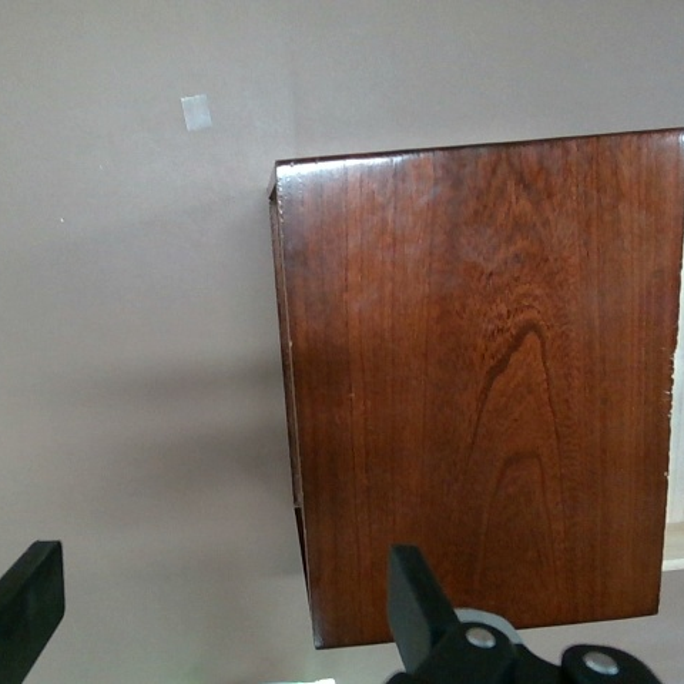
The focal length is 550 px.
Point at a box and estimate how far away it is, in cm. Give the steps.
Position in the image: (488, 371)
Endpoints: (477, 145), (516, 624)
Apparent span = √((516 − 477)² + (624 − 145)²) = 481 px
Actual span ≈ 33.6 cm
Depth = focal length × actual span ÷ apparent span = 550 × 33.6 ÷ 481 = 38.4 cm
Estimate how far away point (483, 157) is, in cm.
33.3
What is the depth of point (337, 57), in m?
0.514
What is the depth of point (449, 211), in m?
0.339
